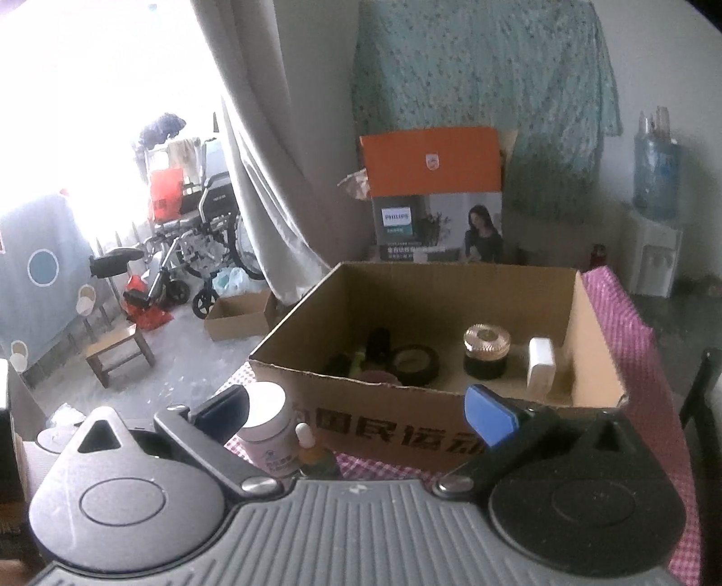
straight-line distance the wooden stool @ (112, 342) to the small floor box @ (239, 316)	62.3 cm.
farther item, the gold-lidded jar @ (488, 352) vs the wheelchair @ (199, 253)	The wheelchair.
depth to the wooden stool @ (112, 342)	119.4 cm.
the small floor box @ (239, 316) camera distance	135.2 cm.
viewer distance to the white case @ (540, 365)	30.3 cm.
